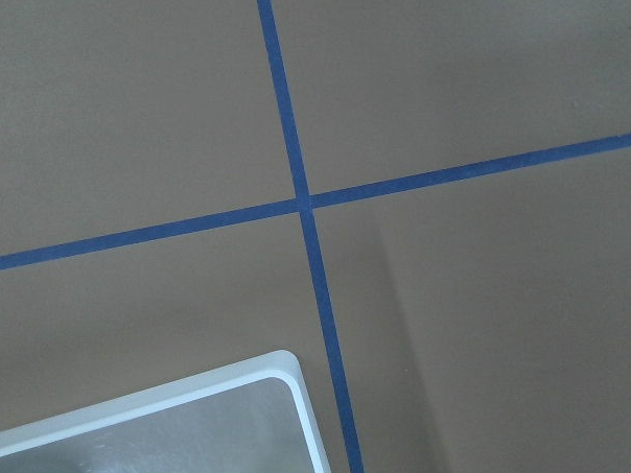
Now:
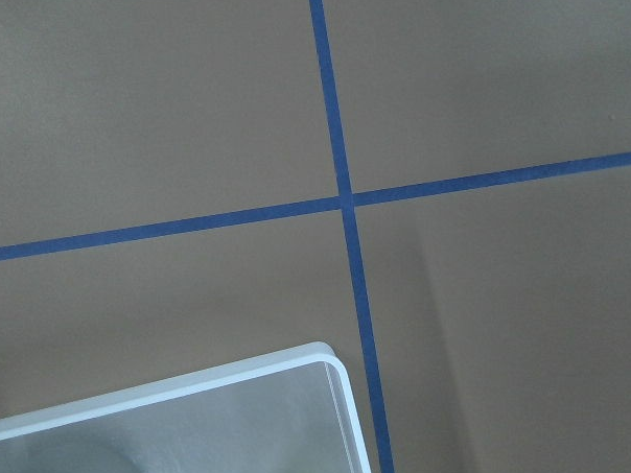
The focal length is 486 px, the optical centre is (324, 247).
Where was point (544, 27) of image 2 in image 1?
[502, 13]
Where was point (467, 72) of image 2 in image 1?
[423, 64]
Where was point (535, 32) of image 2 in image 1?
[492, 19]
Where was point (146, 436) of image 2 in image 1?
[109, 456]
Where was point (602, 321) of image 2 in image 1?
[570, 314]
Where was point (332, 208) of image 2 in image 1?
[290, 211]
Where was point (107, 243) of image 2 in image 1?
[56, 258]
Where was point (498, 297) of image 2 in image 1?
[464, 295]
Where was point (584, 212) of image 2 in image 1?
[548, 204]
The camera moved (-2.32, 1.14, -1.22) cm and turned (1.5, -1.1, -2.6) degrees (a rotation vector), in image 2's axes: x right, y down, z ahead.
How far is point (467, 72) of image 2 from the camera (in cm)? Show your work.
In image 1: (423, 64)
Lens distortion: small
Without the rotation = (423, 64) rotated by (-1.5, 1.1, 2.6) degrees = (440, 82)
Parallax in x = 440 - 467 = -27 px
Pixels from centre = 440 - 324 = 116 px
Depth = (focal length × move right - pixels from centre × move ahead) / parallax = (486 × (-2.32) - 116 × (-1.22)) / (-27) = (-1127.52 - (-141.52)) / (-27) = -986 / (-27) = 36.5 cm
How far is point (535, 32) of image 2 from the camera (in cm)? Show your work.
In image 1: (492, 19)
Lens distortion: small
Without the rotation = (492, 19) rotated by (-1.5, 1.1, 2.6) degrees = (510, 41)
Parallax in x = 510 - 535 = -25 px
Pixels from centre = 510 - 324 = 186 px
Depth = (focal length × move right - pixels from centre × move ahead) / parallax = (486 × (-2.32) - 186 × (-1.22)) / (-25) = (-1127.52 - (-226.92)) / (-25) = -900.6 / (-25) = 36.0 cm
